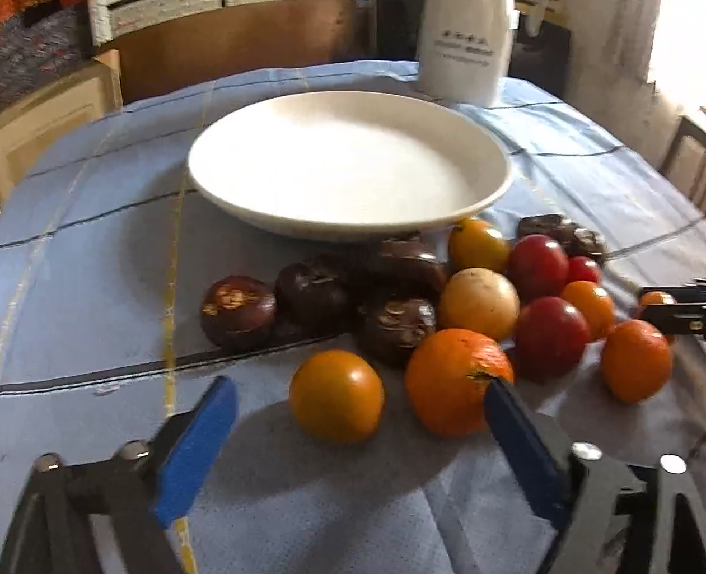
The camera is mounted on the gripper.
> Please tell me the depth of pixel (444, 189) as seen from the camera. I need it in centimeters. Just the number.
25.4
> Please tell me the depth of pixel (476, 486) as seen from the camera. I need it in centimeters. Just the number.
12.0
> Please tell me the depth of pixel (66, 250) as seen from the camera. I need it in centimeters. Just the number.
21.2
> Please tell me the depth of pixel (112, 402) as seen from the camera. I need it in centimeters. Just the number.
13.7
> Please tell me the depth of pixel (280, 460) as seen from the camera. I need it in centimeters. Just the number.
12.8
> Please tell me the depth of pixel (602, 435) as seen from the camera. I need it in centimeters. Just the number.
12.9
